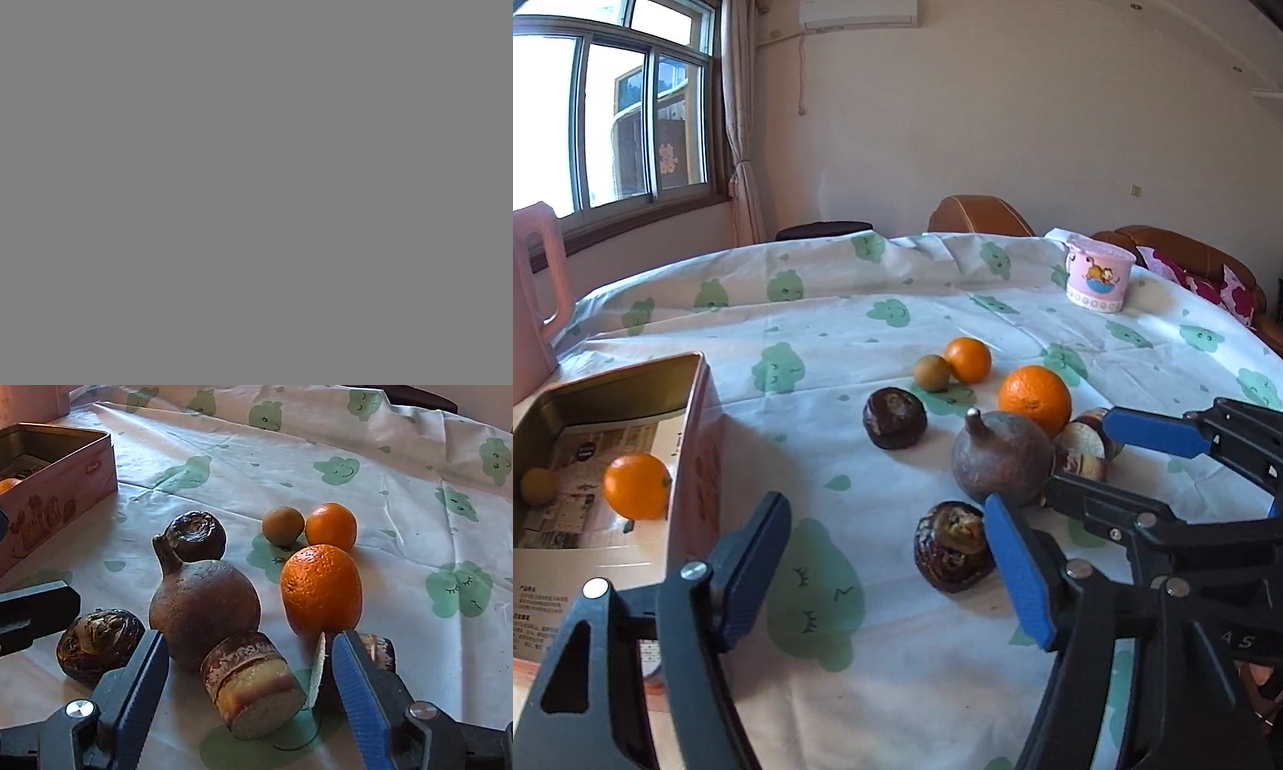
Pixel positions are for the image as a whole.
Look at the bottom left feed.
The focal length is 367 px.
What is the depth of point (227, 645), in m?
0.13
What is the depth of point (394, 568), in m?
0.22
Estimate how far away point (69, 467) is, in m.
0.24
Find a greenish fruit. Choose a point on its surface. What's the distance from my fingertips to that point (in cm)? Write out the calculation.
Where the fingertips would meet: at (250, 643), depth ≈ 12.9 cm
Greenish fruit: at (282, 526), depth ≈ 23.1 cm
Forward = object depth - fingertip depth = 23.1 - 12.9 = 10.2 cm
Right of the fingertips ≈ 2.1 cm
Down from the fingertips ≈ -4.7 cm
Straight-line distance = sqrt(forward^2 + right^2 + down^2) = sqrt(10.2^2 + 2.1^2 + (-4.7)^2) = 11.4 cm
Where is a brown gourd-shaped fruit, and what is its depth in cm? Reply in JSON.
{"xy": [204, 608], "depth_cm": 13.6}
